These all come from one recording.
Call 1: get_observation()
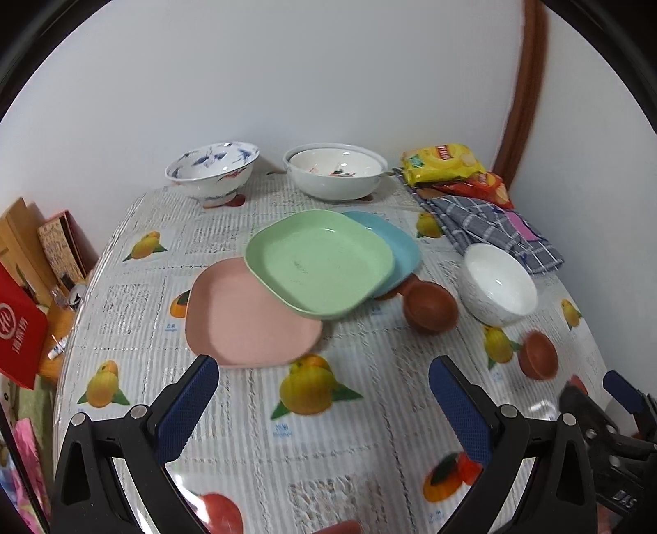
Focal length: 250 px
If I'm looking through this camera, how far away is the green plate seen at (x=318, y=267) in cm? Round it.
~28 cm.
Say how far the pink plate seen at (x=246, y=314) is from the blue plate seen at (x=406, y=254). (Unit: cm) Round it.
~22 cm.
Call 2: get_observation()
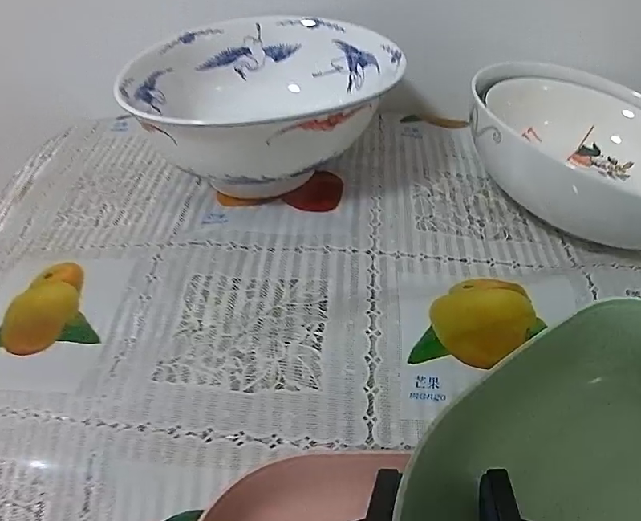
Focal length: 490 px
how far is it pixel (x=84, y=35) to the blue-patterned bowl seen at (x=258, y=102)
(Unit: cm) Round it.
~19 cm.
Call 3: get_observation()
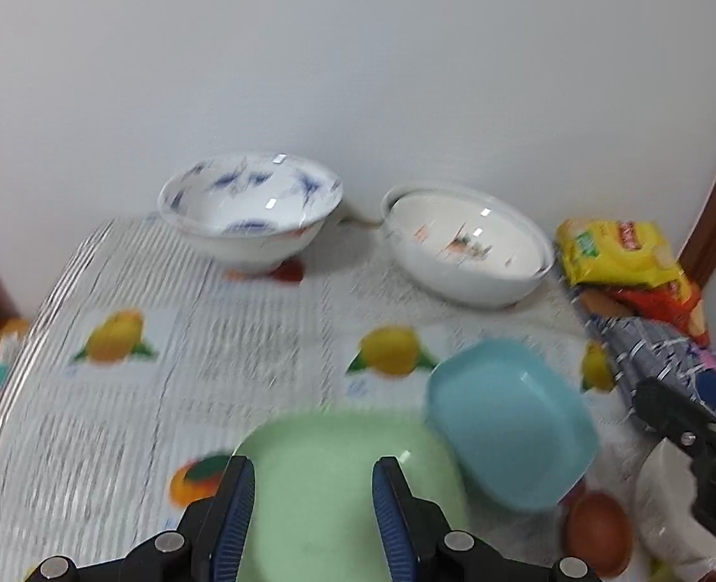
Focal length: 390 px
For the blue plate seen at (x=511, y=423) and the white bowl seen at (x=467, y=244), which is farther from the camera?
The white bowl.
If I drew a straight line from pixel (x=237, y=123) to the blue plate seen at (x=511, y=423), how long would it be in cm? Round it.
~43 cm.
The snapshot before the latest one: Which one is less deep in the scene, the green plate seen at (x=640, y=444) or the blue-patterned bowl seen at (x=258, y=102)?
The green plate.
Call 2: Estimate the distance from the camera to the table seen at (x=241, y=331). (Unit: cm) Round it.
~24 cm.
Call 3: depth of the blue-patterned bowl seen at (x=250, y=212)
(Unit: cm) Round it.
~45 cm.
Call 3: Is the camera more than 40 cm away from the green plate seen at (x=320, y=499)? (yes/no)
No.
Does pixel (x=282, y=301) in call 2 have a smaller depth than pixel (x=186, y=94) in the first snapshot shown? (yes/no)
Yes.
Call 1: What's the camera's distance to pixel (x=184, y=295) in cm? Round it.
~29 cm.
